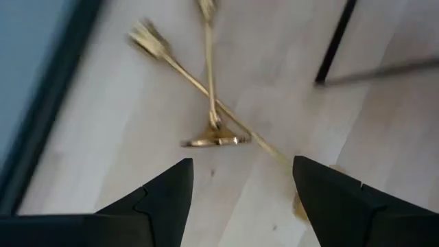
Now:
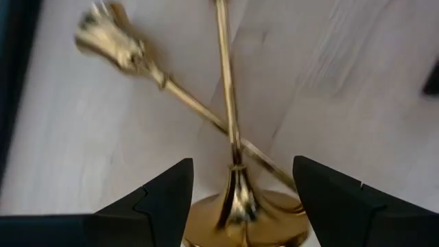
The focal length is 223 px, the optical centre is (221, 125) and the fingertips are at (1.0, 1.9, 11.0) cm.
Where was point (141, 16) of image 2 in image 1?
[161, 28]
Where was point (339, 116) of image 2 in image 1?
[269, 97]
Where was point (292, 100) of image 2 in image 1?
[245, 85]
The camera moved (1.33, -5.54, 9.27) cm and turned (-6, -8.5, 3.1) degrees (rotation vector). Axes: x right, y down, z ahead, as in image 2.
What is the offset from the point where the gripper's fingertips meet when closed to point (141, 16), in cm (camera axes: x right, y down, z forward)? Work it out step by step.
Match in image 1: (161, 28)
Lens distortion: small
Corrected for the turn = (161, 28) rotated by (6, 8.5, -3.1) degrees = (187, 5)
Disparity in x = 187 - 141 = 46 px
Pixels from centre = 187 - 221 = -34 px
Depth = (focal length * move right - pixels from centre * move ahead) / disparity = (223 * 1.33 - (-34) * 9.27) / 46 = (296.59 - (-315.18)) / 46 = 611.77 / 46 = 13.3 cm
Right of the camera = (x - centre x) * depth / focal length = (141 - 221) * 13.3 / 223 = -4.8 cm
Down from the camera = (y - centre y) * depth / focal length = (16 - 125) * 13.3 / 223 = -6.5 cm
From the fingertips = (right, down, depth) - fingertips = (-4.8, -6.5, 13.3) - (1.0, 1.9, 11.0) = (-5.8, -8.4, 2.3) cm
Between the fingers? no
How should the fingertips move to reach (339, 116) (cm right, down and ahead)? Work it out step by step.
Match in image 1: (269, 97)
Lens distortion: small
Corrected for the turn = (269, 97) rotated by (6, 8.5, -3.1) degrees = (304, 67)
Disparity in y = 67 - 116 = -49 px
Pixels from centre = 67 - 125 = -58 px
Depth = (focal length * move down - pixels from centre * move ahead) / disparity = (223 * (-5.54) - (-58) * 9.27) / (-49) = (-1235.42 - (-537.66)) / (-49) = -697.76 / (-49) = 14.2 cm
Right of the camera = (x - centre x) * depth / focal length = (339 - 221) * 14.2 / 223 = 7.5 cm
Down from the camera = (y - centre y) * depth / focal length = (116 - 125) * 14.2 / 223 = -0.6 cm
From the fingertips = (right, down, depth) - fingertips = (7.5, -0.6, 14.2) - (1.0, 1.9, 11.0) = (6.5, -2.5, 3.2) cm
Between the fingers? no
